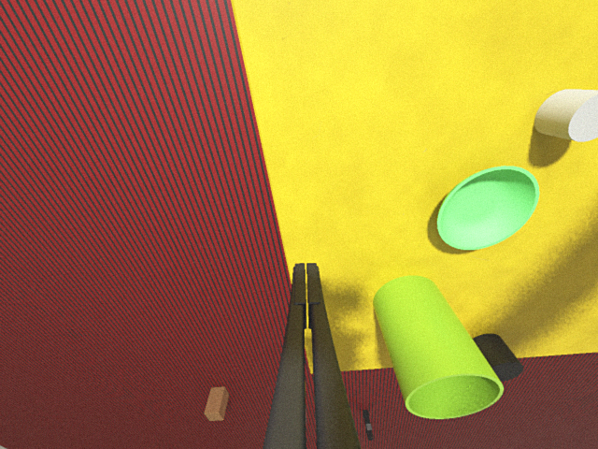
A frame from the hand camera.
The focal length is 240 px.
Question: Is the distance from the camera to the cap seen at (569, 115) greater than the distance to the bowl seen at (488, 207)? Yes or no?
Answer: No.

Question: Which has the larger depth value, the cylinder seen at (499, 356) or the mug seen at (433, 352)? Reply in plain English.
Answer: My answer is the cylinder.

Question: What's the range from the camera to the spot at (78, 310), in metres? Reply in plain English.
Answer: 1.646 m, roughly.

